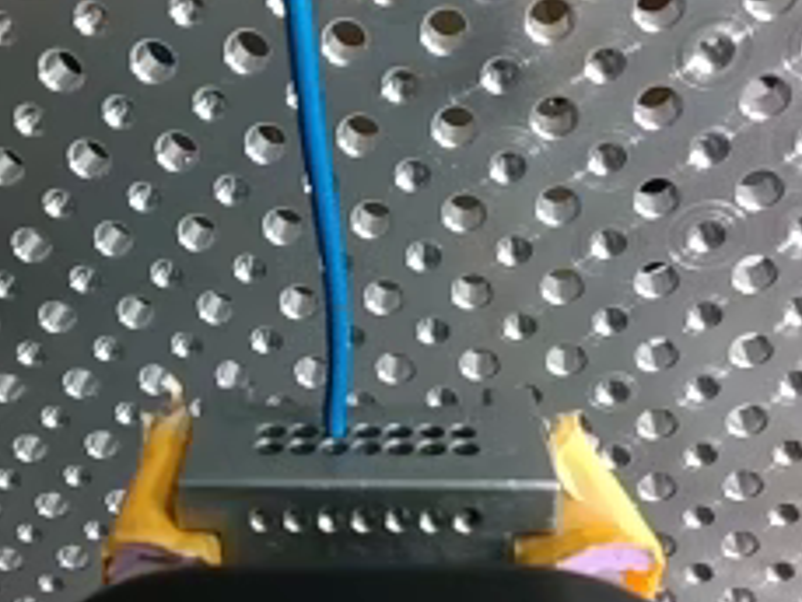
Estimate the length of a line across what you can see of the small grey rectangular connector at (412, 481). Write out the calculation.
Real size: about 4.3 cm
Endpoints: (180, 481), (555, 481)
Apparent size = 555 - 180 = 375 px
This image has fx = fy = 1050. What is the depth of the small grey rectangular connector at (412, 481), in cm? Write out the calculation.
Distance = focal length * real size / apparent size = 1050 * 4.3 / 375 = 12.0 cm
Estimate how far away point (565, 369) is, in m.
0.248
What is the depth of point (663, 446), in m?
0.255
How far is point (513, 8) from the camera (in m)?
0.202
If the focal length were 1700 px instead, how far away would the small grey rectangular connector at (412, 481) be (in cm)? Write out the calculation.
Distance = focal length * real size / apparent size = 1700 * 4.3 / 375 = 19.5 cm
